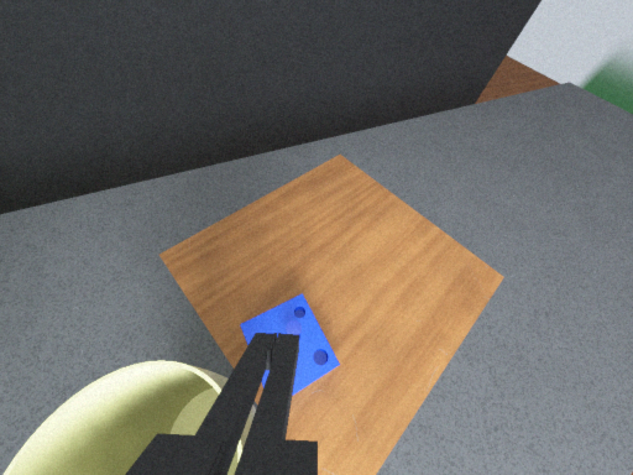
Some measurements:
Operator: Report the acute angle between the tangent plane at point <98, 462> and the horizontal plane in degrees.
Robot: 88
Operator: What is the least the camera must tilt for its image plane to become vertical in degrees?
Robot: 57
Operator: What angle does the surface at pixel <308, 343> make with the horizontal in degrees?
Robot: 0
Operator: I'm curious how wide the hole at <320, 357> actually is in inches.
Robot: 0.5
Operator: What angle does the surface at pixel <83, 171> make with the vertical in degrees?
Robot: 0
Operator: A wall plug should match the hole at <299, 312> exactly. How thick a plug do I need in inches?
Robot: 0.5
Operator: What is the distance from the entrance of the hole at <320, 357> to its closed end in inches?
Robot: 0.4
